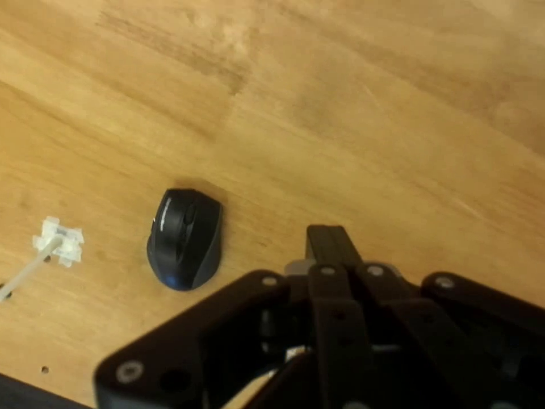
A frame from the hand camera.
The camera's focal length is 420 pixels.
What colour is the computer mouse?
The computer mouse is black.
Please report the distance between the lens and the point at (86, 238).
15.9 inches.
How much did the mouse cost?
Can't tell from the photo.
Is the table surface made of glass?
No, it looks like wood.
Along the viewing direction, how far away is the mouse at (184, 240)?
14.7 inches.
